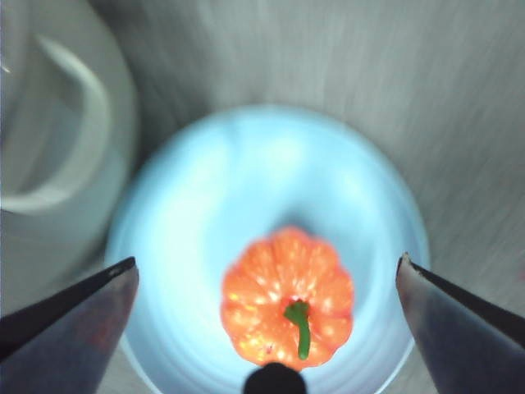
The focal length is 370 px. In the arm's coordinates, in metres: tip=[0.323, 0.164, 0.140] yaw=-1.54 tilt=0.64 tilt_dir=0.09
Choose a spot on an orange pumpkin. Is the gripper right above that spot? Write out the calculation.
Orange pumpkin: pixel (287, 305)
Where the gripper would land: (273, 277)
Gap right in the image ~ 0.008 m
Gap up in the image ~ -0.015 m
Image right, in the arm's axes = (cos(yaw), sin(yaw)) = (cos(-1.54), sin(-1.54)) = (0.031, -1.000)
Image up, in the arm's axes = (-sin(yaw), cos(yaw)) = (1.000, 0.031)
Move = gap right * image right + gap up * image up = 0.008 * (0.031, -1.000) + (-0.015) * (1.000, 0.031) = (-0.015, -0.008) m
Goal = tip + move = (0.323, 0.164) + (-0.015, -0.008) = (0.308, 0.156) m
Distance to move = sqrt((-0.015)**2 + (-0.008)**2) = 0.017 m
Lined up (within 0.02 m)? 0.017 < 0.02, so yes
